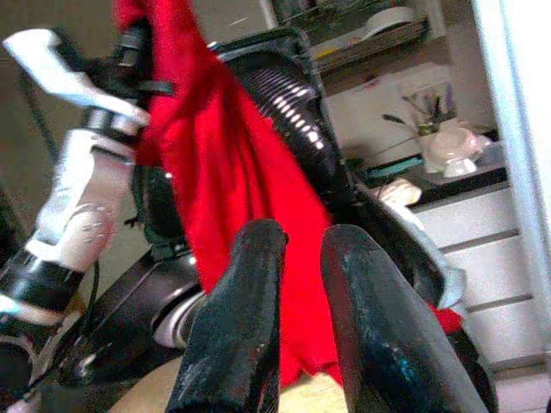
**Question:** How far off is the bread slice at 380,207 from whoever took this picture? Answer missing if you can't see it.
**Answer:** missing

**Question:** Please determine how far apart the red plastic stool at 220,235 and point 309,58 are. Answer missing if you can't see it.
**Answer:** missing

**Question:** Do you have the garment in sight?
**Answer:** yes

